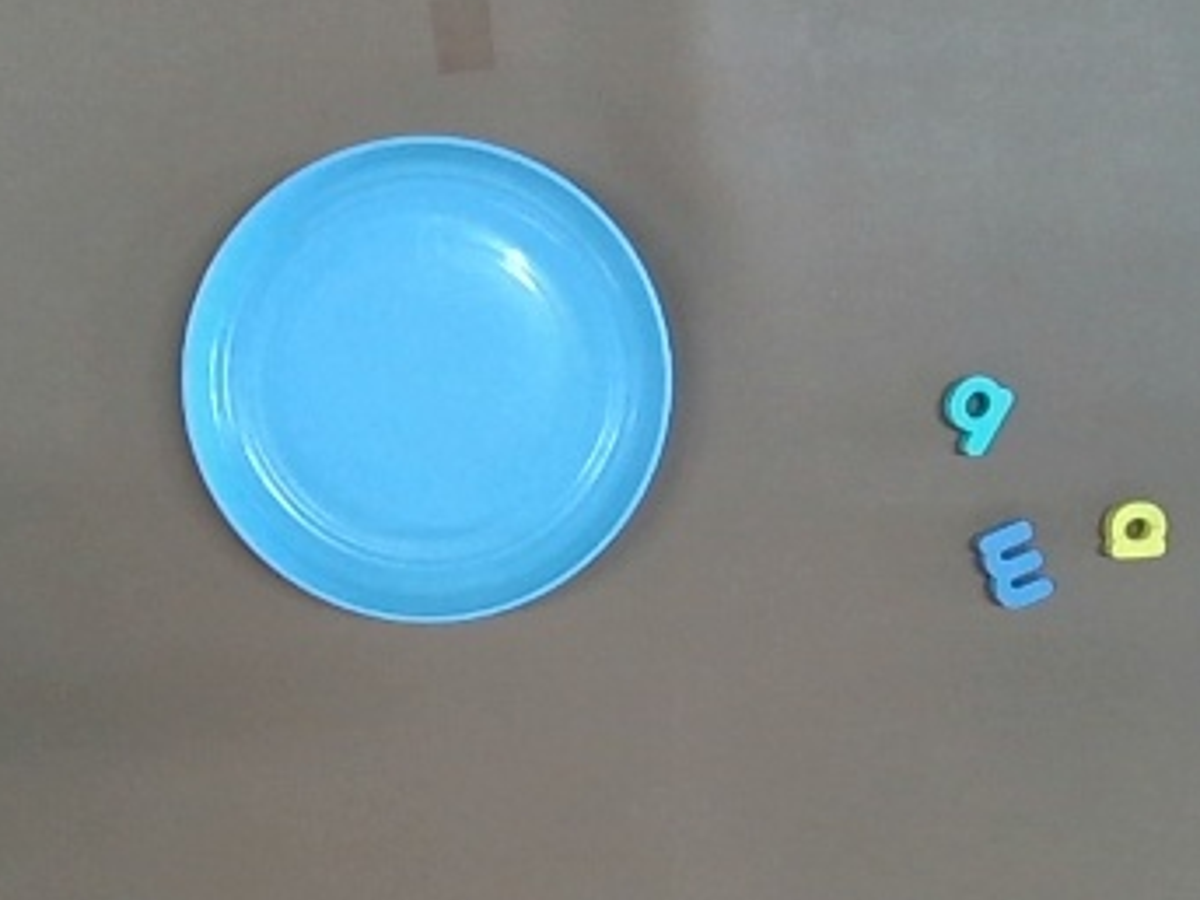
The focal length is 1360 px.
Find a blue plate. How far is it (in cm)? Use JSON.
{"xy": [432, 372], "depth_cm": 56.9}
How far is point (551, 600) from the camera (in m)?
0.589
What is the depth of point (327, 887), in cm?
60.5
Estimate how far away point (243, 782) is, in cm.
59.7
